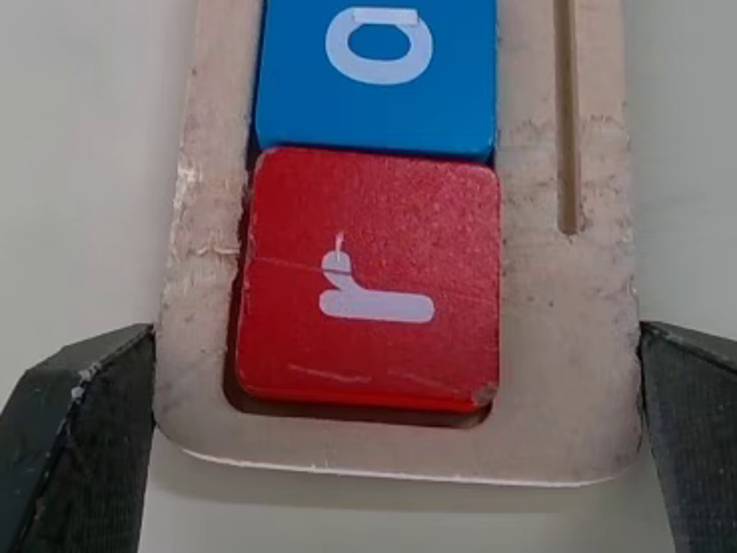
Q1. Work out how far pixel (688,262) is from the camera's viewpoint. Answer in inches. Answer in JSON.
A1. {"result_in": 4.3}

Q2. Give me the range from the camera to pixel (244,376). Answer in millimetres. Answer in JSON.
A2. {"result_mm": 93}

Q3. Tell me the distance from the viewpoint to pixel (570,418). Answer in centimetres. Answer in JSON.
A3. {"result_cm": 9.8}

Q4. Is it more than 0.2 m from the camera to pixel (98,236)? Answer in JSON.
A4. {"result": false}

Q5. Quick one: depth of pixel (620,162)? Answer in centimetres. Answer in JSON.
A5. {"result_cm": 10.6}

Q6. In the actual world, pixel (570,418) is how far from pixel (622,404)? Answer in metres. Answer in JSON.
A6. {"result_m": 0.007}

